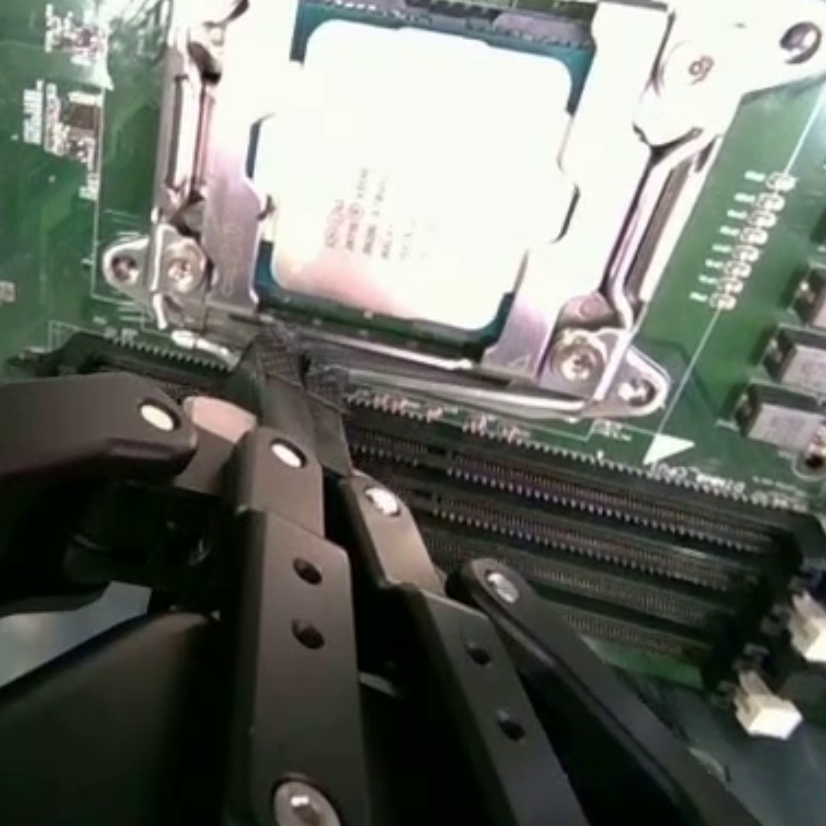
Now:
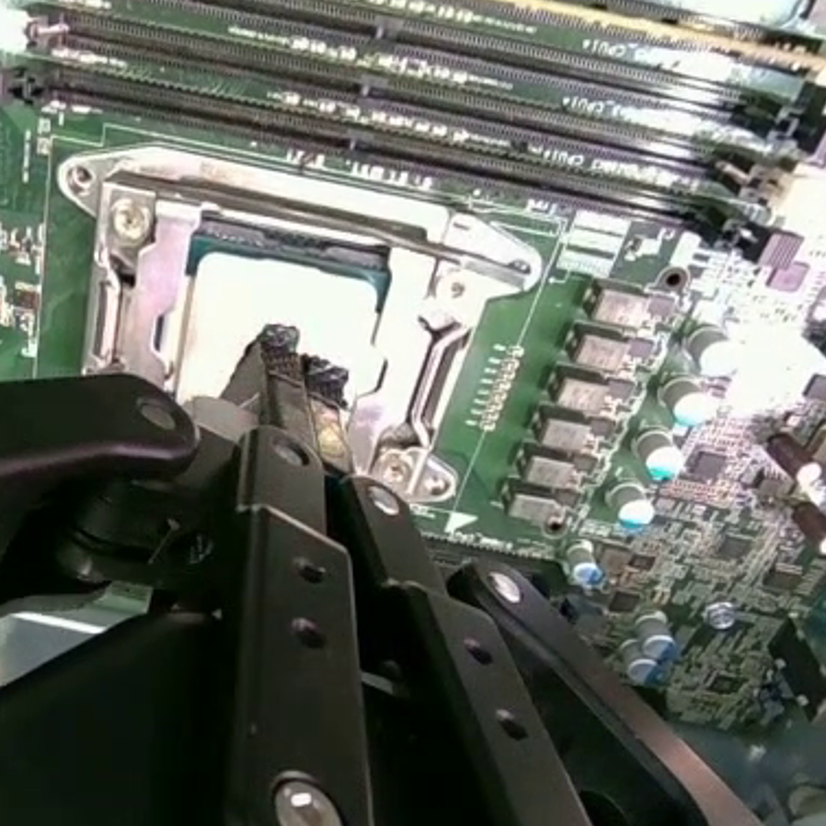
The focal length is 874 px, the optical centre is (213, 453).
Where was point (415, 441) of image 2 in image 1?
[612, 320]
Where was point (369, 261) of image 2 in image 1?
[561, 35]
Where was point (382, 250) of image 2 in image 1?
[583, 13]
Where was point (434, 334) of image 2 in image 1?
[655, 150]
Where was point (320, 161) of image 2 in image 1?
out of view
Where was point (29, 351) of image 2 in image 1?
[89, 191]
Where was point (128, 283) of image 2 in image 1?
[211, 78]
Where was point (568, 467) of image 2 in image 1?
out of view
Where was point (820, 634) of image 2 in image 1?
out of view
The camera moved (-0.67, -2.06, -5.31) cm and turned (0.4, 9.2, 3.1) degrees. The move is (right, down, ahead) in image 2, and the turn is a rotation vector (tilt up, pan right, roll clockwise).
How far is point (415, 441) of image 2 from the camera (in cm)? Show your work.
Same point in image 1: (612, 320)
Lens distortion: small
With the camera's turn undone = (612, 320) rotated by (-0.4, -9.2, -3.1) degrees = (445, 317)
Disparity in y = 317 - 441 = -124 px
Pixels from centre = 317 - 453 = -136 px
Depth = (focal length * move down - pixels from centre * move ahead) / disparity = (874 * (-2.06) - (-136) * (-5.31)) / (-124) = (-1800.44 - 722.16) / (-124) = -2522.6 / (-124) = 20.3 cm
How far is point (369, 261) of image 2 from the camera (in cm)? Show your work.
Same point in image 1: (561, 35)
Lens distortion: small
With the camera's turn undone = (561, 35) rotated by (-0.4, -9.2, -3.1) degrees = (385, 48)
Disparity in y = 48 - 261 = -213 px
Pixels from centre = 48 - 453 = -405 px
Depth = (focal length * move down - pixels from centre * move ahead) / disparity = (874 * (-2.06) - (-405) * (-5.31)) / (-213) = (-1800.44 - 2150.55) / (-213) = -3950.99 / (-213) = 18.5 cm
